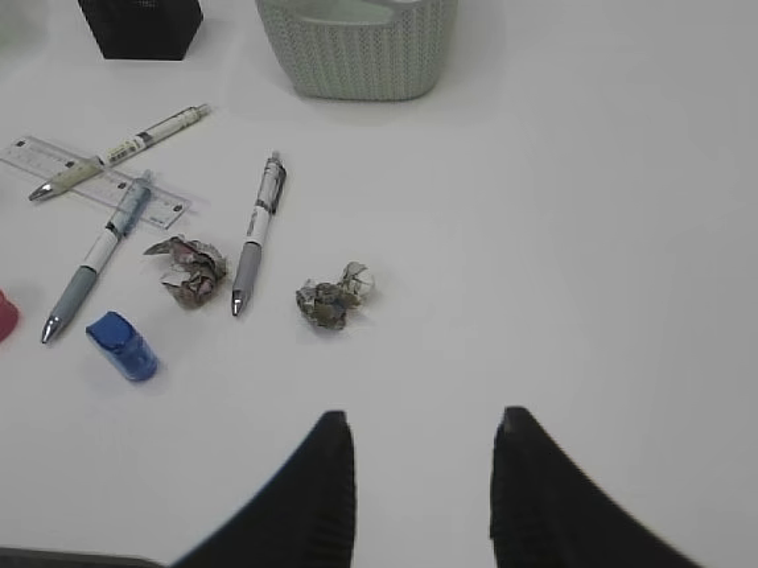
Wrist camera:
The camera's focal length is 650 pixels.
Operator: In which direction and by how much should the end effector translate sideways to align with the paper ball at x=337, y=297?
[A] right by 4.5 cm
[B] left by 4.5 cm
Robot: B
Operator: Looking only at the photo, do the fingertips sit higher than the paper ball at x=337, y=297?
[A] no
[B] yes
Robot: A
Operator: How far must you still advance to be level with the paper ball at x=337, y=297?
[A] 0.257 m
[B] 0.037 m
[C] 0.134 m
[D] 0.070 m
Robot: A
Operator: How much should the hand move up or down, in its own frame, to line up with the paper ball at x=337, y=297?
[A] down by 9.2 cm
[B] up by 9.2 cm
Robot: A
